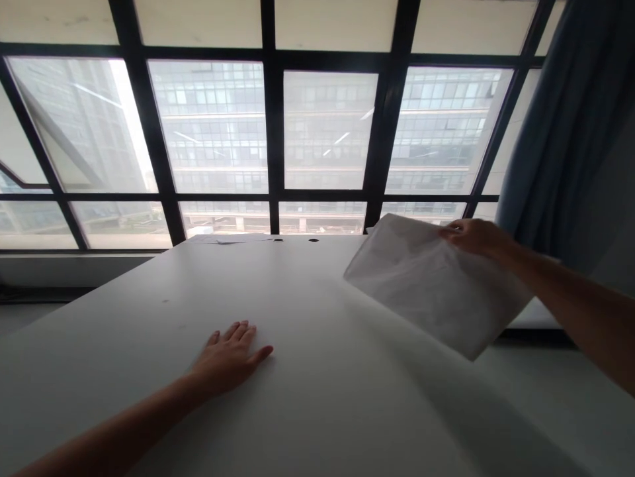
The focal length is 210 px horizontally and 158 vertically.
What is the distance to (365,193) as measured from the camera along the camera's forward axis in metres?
1.756

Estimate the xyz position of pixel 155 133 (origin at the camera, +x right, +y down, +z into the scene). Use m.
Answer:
(-1.156, -0.998, 1.407)

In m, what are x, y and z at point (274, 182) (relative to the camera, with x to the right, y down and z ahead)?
(-0.337, -0.575, 1.625)

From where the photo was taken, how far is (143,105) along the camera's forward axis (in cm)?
131.3

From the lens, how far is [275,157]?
1.515 meters

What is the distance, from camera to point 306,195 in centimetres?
168.7

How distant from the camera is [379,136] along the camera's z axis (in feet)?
5.302

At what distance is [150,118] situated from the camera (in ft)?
4.500

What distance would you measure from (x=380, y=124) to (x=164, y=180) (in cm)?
168.8

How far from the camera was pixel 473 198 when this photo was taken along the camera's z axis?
2079 mm

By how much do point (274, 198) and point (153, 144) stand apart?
1.002 meters

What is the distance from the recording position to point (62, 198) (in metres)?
1.526

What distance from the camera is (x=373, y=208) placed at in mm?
1819

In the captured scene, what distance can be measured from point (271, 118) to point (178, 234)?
4.708 ft

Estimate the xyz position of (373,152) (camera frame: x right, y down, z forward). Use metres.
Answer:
(0.411, -0.856, 1.653)
